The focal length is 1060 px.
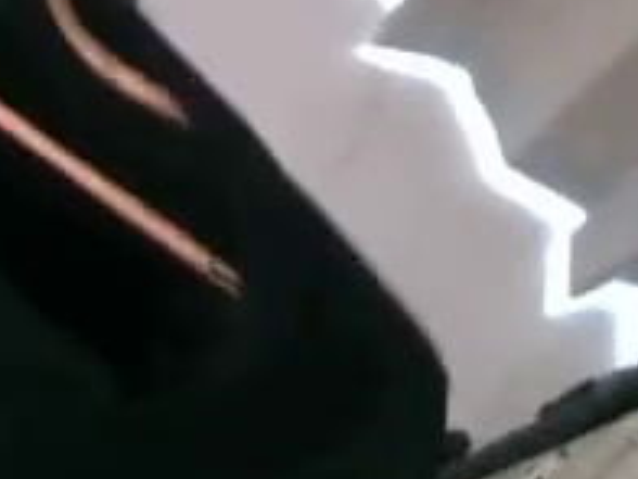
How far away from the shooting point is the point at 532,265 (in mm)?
1456

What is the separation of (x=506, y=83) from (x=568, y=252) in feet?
0.793

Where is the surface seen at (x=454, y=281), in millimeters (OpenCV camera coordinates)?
(171, 51, 1409)

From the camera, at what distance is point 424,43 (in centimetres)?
150.4

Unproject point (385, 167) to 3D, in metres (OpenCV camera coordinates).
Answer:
(0.086, -0.100, 1.439)

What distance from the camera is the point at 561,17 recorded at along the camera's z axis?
1353 mm

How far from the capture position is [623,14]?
1282mm

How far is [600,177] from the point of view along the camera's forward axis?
1413mm

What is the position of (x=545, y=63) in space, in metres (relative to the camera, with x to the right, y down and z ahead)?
(0.290, -0.232, 1.397)

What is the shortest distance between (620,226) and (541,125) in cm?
16.5

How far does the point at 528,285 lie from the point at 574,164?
170 mm

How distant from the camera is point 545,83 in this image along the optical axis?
141.0 centimetres

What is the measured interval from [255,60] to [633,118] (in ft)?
1.604

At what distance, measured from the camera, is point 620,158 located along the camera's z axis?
4.503 feet

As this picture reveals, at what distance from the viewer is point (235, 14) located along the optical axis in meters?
1.448

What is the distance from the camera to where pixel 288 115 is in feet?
4.652
